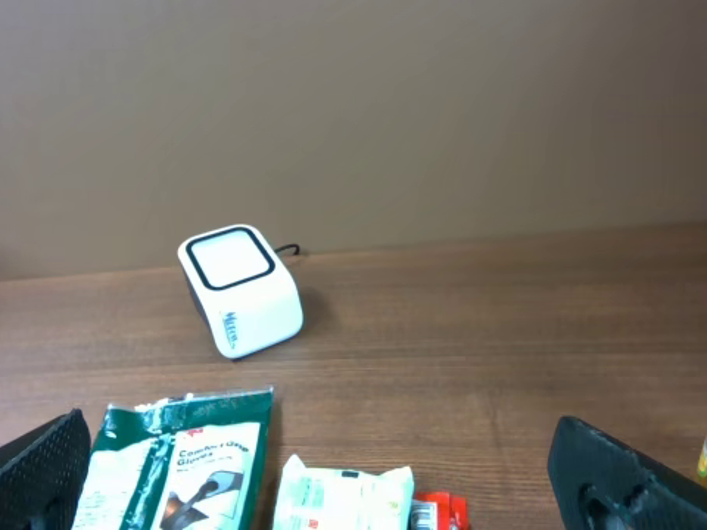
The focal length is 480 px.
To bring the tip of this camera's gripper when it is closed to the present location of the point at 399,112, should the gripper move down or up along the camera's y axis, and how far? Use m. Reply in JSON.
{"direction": "up", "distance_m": 0.211}

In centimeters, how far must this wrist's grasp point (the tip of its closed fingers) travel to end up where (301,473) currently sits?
21.3

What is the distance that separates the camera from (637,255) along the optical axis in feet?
1.80

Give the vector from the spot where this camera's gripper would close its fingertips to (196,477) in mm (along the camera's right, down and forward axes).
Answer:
(-93, 102, 203)

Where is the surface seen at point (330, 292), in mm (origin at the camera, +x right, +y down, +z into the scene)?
(-27, 31, 542)

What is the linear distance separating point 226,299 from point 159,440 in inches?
5.28

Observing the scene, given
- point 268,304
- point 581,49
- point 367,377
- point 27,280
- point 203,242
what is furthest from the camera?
point 27,280

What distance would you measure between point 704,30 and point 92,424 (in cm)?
70.1

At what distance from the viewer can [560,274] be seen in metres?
0.53

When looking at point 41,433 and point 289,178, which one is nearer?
point 41,433

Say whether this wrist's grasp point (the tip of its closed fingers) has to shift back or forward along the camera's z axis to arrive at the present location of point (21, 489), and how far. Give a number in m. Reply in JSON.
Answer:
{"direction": "back", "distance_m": 0.024}

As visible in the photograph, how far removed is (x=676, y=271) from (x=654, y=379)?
0.19 m

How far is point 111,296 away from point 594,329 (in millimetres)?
540

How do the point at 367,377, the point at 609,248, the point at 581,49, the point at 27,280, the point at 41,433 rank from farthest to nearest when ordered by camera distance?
1. the point at 27,280
2. the point at 609,248
3. the point at 581,49
4. the point at 367,377
5. the point at 41,433

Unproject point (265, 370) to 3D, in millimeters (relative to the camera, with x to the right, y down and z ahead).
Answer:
(-79, 94, 422)

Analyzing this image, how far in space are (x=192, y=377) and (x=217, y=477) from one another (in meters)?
0.14

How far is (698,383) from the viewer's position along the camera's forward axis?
0.36m

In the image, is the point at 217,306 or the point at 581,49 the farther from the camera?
the point at 581,49

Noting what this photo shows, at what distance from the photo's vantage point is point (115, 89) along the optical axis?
548 mm

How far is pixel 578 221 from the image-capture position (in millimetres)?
617

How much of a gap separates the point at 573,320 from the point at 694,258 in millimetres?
192

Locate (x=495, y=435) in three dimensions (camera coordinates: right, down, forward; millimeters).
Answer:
(97, 117, 336)

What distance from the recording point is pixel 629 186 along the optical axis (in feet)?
1.95

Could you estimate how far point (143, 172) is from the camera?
59.5 cm

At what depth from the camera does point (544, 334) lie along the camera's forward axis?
435 millimetres

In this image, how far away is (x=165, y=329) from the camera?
0.50m

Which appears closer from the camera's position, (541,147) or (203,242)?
(203,242)
